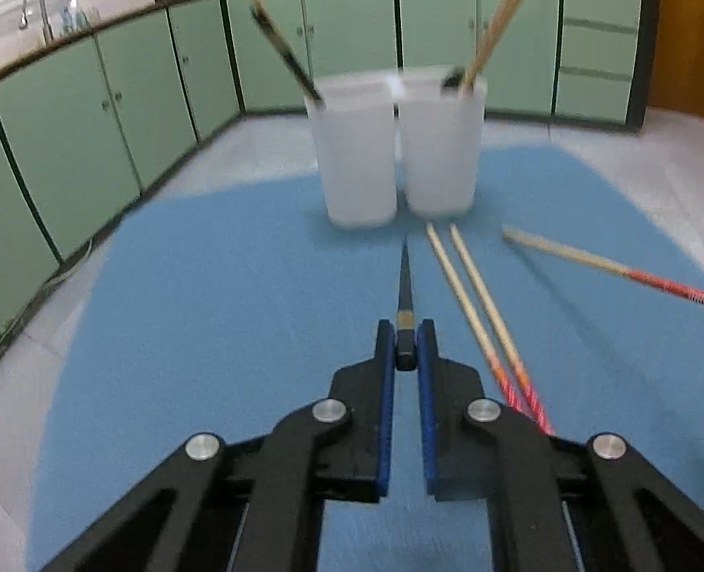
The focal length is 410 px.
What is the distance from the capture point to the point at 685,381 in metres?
0.20

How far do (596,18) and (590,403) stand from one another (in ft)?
5.86

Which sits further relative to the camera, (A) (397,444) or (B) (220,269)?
(B) (220,269)

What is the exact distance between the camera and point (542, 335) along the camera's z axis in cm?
26.0

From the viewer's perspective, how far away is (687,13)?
1.29 m

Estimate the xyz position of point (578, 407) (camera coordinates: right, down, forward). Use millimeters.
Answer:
(135, 80, 214)

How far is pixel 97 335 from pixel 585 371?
0.39 metres

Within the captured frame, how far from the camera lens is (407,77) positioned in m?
0.33

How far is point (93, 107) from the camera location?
1175mm

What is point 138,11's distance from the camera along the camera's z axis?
1215 millimetres

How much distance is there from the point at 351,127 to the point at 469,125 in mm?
100

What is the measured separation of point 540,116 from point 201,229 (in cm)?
176.4

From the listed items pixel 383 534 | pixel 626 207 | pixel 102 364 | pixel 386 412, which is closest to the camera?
pixel 386 412

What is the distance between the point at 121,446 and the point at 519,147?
0.53m

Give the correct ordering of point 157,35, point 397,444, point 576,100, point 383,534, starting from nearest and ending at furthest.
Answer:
point 383,534 → point 397,444 → point 157,35 → point 576,100

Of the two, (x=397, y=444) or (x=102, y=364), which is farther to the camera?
(x=102, y=364)

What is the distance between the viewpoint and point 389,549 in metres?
0.18

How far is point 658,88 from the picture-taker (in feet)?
5.54

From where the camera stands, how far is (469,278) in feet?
1.02

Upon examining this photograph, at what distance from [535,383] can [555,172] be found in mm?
290

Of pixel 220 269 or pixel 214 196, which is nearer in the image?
pixel 220 269

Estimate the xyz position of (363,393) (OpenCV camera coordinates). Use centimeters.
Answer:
(0.2, 2.5, 9.2)

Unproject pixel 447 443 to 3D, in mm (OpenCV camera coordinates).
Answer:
(18, 32, 75)
